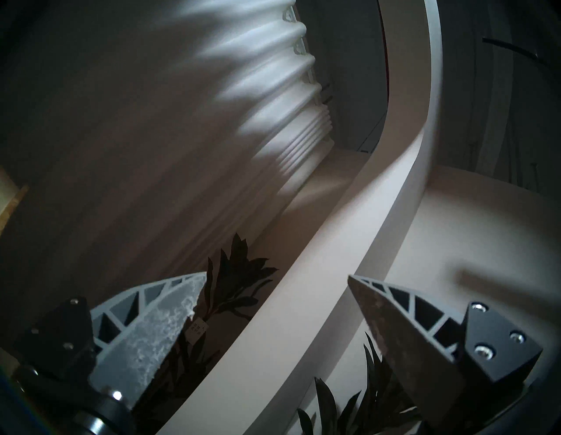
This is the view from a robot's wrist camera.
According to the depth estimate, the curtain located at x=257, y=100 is 127 cm from the camera.
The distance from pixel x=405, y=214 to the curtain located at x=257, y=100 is 108 cm.
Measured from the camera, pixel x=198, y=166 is 113 cm away.
